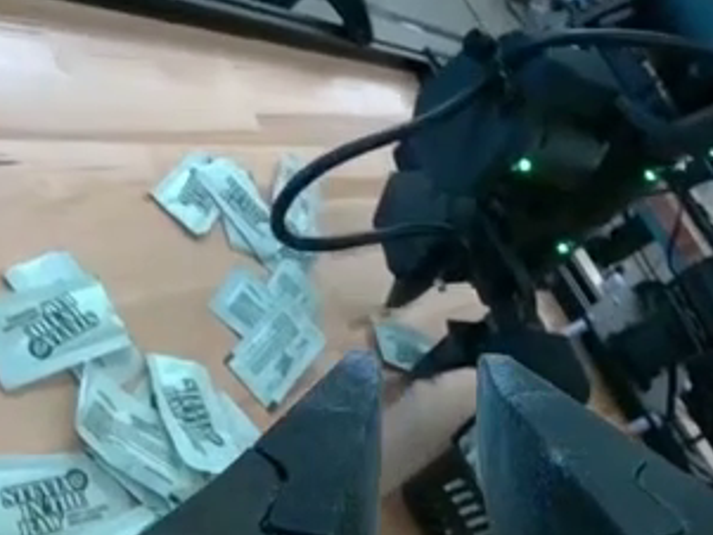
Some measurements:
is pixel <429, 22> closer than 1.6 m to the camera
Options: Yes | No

No

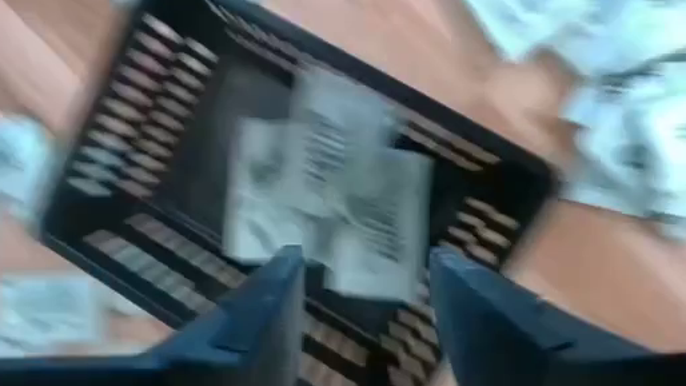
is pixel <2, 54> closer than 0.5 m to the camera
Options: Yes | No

Yes

